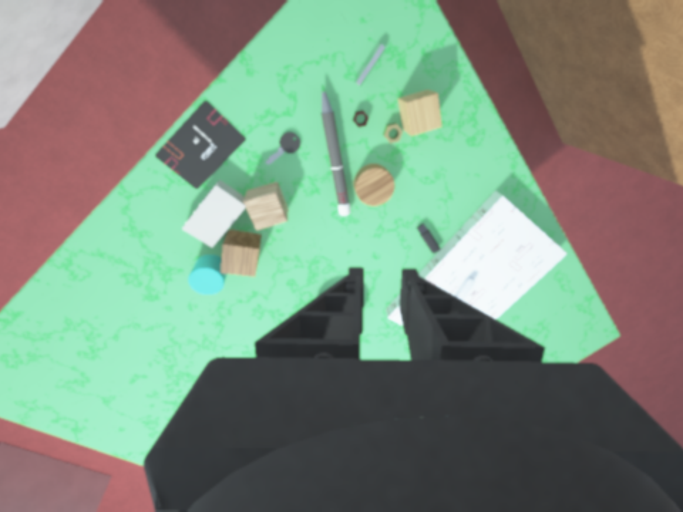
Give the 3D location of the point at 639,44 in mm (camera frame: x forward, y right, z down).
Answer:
(592, 545, -387)

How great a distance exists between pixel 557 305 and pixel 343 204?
0.424 metres

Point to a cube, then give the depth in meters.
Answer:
[420, 111], 0.361 meters

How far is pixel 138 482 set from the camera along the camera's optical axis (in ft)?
5.861

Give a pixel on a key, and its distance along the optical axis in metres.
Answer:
[286,145], 0.398 metres

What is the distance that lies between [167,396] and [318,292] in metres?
0.308

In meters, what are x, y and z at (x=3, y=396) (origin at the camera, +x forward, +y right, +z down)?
(0.547, -0.487, 0.203)

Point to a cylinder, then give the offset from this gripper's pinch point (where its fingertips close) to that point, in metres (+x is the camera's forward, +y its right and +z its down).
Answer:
(373, 185), offset (0.265, 0.022, -0.098)

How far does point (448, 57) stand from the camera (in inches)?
14.51

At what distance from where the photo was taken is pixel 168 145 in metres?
0.391

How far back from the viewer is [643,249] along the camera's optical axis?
1.371m

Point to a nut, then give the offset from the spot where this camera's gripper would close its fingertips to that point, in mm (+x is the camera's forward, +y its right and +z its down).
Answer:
(364, 121), offset (240, 10, -165)

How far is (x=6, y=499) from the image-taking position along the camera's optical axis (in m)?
1.436

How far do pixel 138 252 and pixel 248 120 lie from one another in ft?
0.711

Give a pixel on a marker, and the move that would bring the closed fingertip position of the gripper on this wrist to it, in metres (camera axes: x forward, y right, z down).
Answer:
(335, 154), offset (0.248, -0.023, -0.130)

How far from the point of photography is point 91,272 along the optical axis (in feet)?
1.508

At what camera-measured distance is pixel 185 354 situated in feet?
1.783

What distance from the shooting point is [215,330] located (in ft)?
1.725
